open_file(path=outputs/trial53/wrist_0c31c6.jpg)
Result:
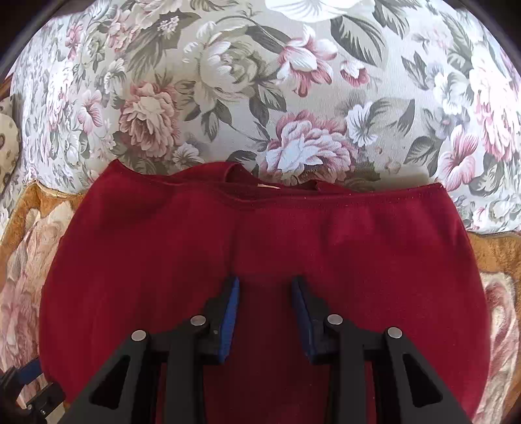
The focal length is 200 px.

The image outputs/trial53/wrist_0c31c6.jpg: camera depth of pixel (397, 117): 112 millimeters
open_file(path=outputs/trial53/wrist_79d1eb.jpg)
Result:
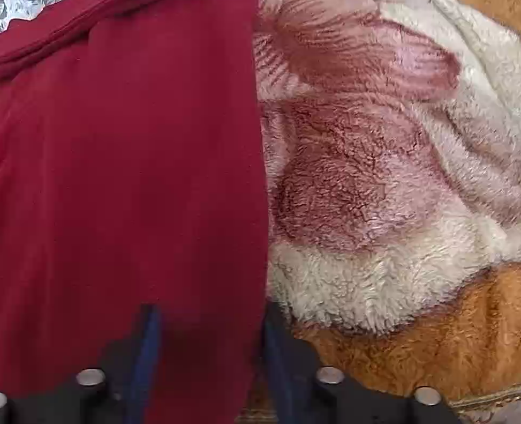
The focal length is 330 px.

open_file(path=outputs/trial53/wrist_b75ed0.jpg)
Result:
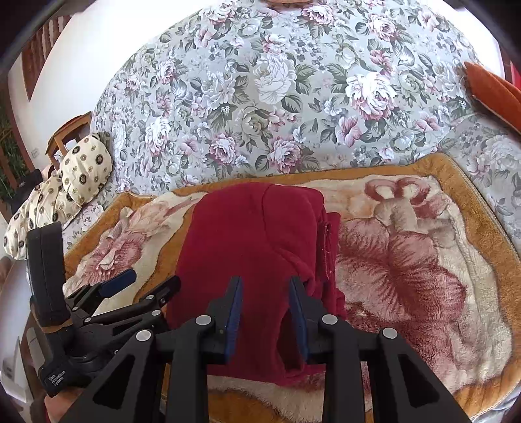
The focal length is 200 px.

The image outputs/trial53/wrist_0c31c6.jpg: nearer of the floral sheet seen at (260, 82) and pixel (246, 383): Pixel (246, 383)
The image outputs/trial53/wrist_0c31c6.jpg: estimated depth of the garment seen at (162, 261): 120 millimeters
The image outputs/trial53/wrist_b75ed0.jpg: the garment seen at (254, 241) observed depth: 204 millimeters
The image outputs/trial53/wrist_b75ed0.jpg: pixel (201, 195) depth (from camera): 496 millimeters
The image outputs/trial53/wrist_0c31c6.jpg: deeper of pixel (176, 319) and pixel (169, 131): Pixel (169, 131)
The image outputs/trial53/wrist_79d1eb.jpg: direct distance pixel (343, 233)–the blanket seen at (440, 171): 52 millimeters
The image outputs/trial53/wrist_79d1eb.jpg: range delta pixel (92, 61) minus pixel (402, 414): 140 millimeters
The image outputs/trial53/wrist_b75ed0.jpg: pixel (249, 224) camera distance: 227 millimeters
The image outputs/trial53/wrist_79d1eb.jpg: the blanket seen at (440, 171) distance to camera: 124 millimeters
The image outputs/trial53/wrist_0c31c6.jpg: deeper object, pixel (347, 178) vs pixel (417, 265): Pixel (347, 178)
